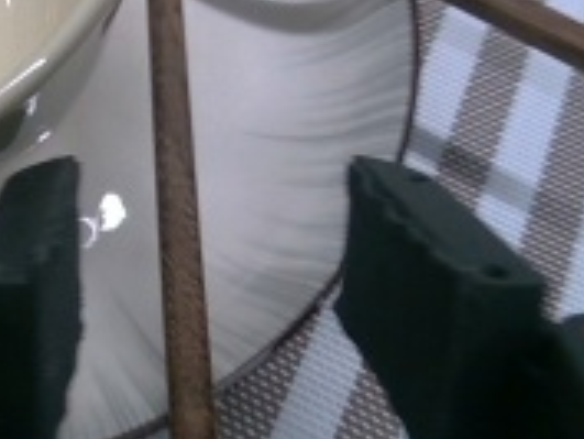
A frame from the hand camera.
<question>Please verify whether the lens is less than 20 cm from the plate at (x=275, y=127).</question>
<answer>yes</answer>
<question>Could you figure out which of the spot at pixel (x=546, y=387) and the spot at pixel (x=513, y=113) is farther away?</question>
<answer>the spot at pixel (x=513, y=113)</answer>
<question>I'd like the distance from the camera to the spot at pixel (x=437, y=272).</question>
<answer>8.0 cm</answer>
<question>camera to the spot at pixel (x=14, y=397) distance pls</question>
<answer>6.9 cm</answer>
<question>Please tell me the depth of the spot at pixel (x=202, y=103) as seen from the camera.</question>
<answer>15.4 cm</answer>
